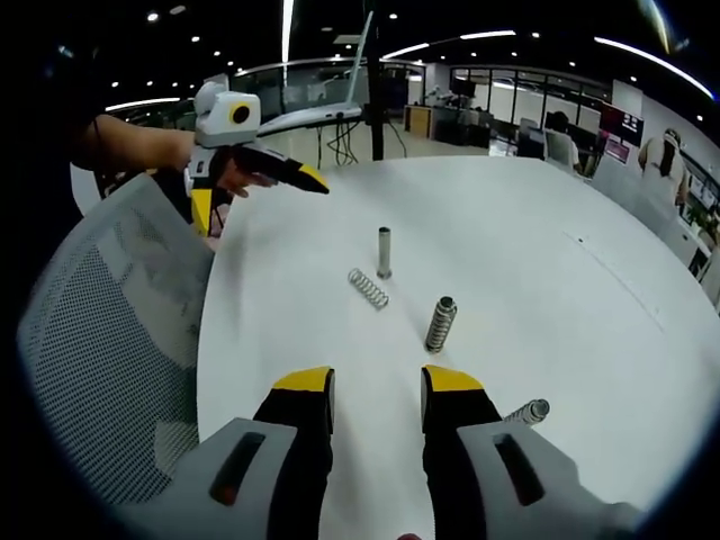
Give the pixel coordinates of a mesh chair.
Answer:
[113,338]

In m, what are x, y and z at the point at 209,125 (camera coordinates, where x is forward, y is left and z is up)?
(0.172, 0.164, 0.145)

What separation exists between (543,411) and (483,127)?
545.3 cm

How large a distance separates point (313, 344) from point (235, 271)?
6.33 inches

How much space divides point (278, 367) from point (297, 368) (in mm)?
17

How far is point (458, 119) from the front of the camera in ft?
13.066

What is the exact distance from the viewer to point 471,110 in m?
3.893

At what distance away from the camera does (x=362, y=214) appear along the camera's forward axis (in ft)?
1.238

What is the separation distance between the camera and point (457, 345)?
0.621 feet

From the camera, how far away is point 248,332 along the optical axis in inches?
8.06

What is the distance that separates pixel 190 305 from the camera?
23.4 cm

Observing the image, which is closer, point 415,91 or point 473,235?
point 473,235

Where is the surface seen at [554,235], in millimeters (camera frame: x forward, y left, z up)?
(328, -328, 55)

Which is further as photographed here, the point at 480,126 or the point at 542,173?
the point at 480,126

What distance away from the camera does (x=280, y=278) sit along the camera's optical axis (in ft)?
0.865

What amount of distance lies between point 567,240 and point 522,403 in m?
0.335

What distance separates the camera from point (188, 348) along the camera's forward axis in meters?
0.198
